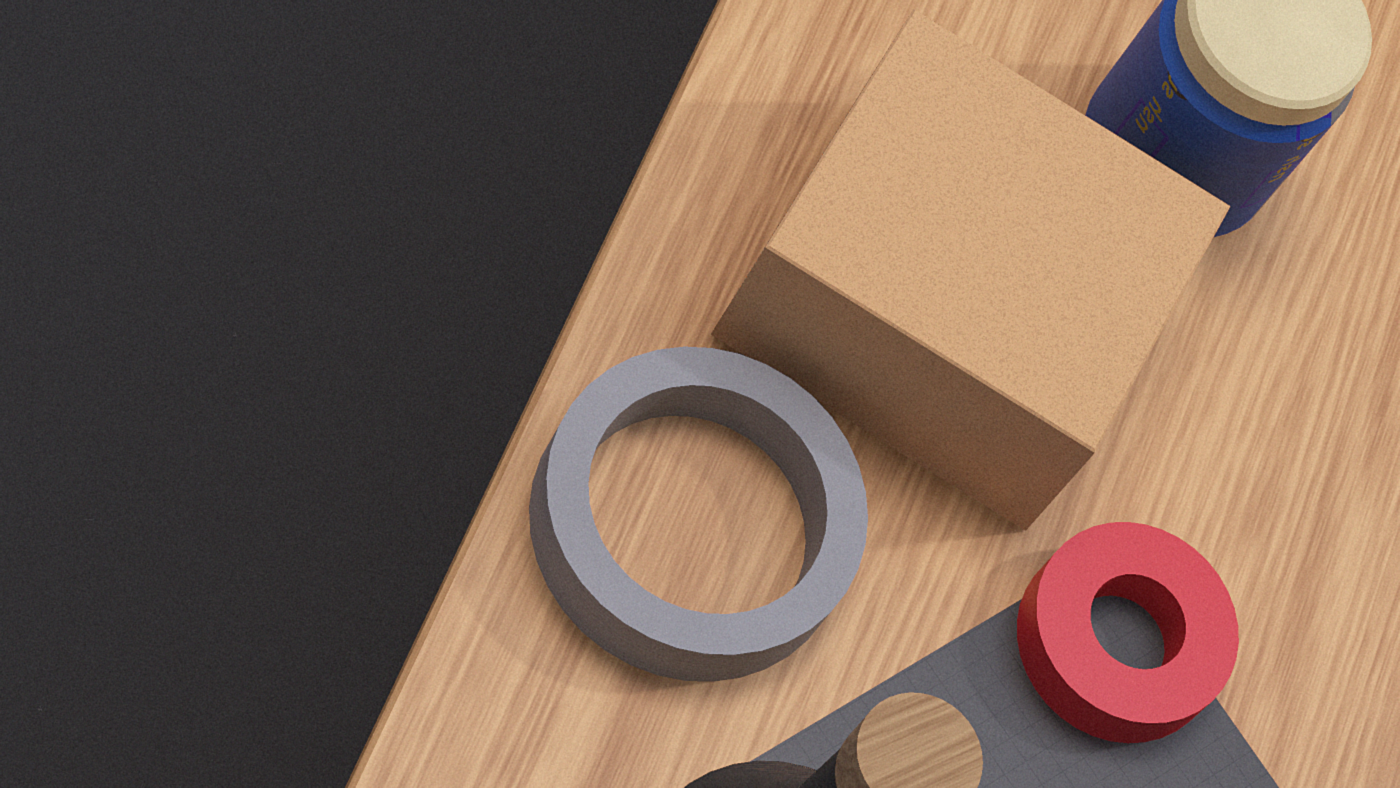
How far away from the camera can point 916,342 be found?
1240mm

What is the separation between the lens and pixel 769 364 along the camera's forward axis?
129.2 cm

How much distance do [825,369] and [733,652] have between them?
105 mm

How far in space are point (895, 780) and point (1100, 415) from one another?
34.8 centimetres

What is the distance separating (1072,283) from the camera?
1.26 meters

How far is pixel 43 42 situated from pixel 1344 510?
0.95 m

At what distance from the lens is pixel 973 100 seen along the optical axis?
1.28 metres

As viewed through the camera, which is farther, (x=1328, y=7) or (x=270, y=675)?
(x=270, y=675)

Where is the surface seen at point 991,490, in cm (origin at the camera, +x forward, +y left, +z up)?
(128.7, -9.2, -3.1)

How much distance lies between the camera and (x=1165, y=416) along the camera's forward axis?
4.357 ft

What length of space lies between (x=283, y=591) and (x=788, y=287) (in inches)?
31.02

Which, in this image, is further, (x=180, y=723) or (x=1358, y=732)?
(x=180, y=723)

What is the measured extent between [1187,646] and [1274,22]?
199 millimetres

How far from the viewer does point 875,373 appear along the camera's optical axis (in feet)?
4.15

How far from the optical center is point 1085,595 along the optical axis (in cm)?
127.1

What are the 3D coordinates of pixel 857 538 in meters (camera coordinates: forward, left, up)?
(1.253, -0.049, -0.045)

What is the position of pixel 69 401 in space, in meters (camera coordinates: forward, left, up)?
(2.004, 0.311, -0.004)

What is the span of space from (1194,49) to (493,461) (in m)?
0.83

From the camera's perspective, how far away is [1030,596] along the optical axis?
50.19 inches

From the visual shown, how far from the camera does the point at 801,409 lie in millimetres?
1266
